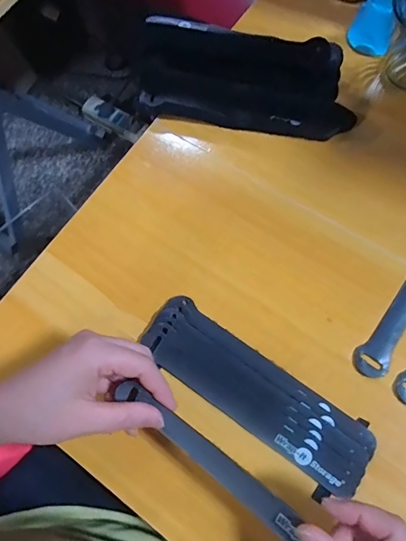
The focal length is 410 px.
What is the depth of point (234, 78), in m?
0.40
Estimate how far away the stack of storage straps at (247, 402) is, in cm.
34.0
